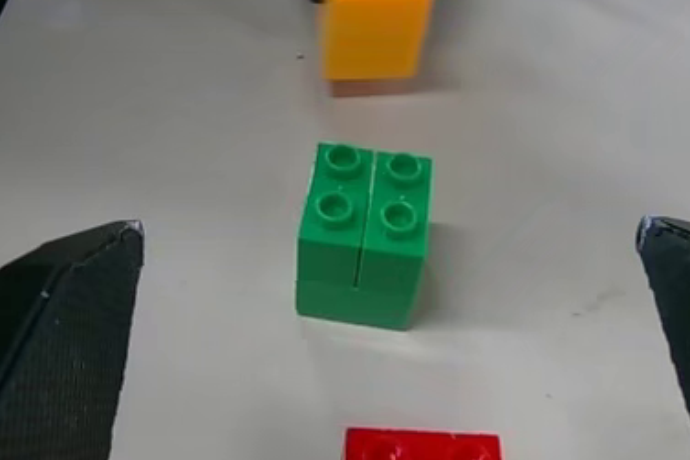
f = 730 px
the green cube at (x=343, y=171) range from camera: 0.17 meters
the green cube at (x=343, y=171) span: 0.03 meters
